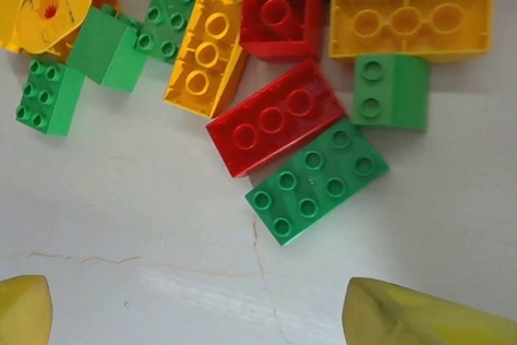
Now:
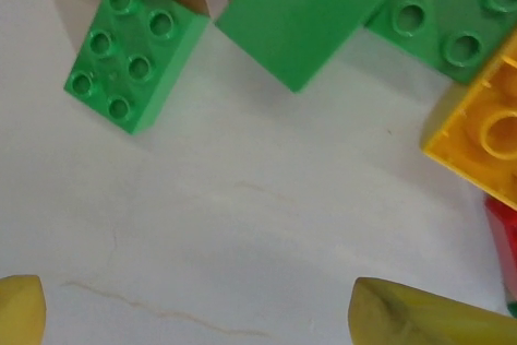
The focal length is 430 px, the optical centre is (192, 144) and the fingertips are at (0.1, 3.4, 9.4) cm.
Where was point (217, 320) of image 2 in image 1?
[113, 255]
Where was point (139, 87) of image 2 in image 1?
[46, 107]
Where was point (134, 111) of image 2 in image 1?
[46, 121]
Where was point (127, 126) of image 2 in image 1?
[43, 129]
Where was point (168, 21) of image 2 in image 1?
[55, 71]
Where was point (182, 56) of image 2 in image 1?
[70, 90]
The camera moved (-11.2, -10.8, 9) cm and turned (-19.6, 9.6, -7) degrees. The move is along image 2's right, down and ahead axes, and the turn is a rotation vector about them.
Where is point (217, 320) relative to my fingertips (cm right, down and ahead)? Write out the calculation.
Same point in image 1: (113, 255)
Lens distortion: small
Without the rotation = (113, 255) rotated by (19.6, -9.6, 7) degrees = (34, 92)
Parallax in y = 92 - 320 = -228 px
Pixels from centre = 92 - 144 = -52 px
Depth = (focal length * move down - pixels from centre * move ahead) / parallax = (430 * (-10.8) - (-52) * 9) / (-228) = (-4644 - (-468)) / (-228) = -4176 / (-228) = 18.3 cm
Right of the camera = (x - centre x) * depth / focal length = (217 - 192) * 18.3 / 430 = 1.1 cm
Down from the camera = (y - centre y) * depth / focal length = (320 - 144) * 18.3 / 430 = 7.5 cm
Offset = (right, down, depth) - fingertips = (1.1, 7.5, 18.3) - (0.1, 3.4, 9.4) = (1.0, 4.1, 8.9) cm
Would closing now pinch that exact spot? no
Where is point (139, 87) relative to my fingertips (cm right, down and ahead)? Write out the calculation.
Same point in image 1: (46, 107)
Lens distortion: small
Without the rotation = (46, 107) rotated by (19.6, -9.6, 7) degrees = (-45, -89)
Parallax in x = -45 - 139 = -184 px
Pixels from centre = -45 - 192 = -237 px
Depth = (focal length * move right - pixels from centre * move ahead) / parallax = (430 * (-11.2) - (-237) * 9) / (-184) = (-4816 - (-2133)) / (-184) = -2683 / (-184) = 14.6 cm
Right of the camera = (x - centre x) * depth / focal length = (139 - 192) * 14.6 / 430 = -1.8 cm
Down from the camera = (y - centre y) * depth / focal length = (87 - 144) * 14.6 / 430 = -1.9 cm
Offset = (right, down, depth) - fingertips = (-1.8, -1.9, 14.6) - (0.1, 3.4, 9.4) = (-1.9, -5.3, 5.2) cm
Would closing now pinch that exact spot? no
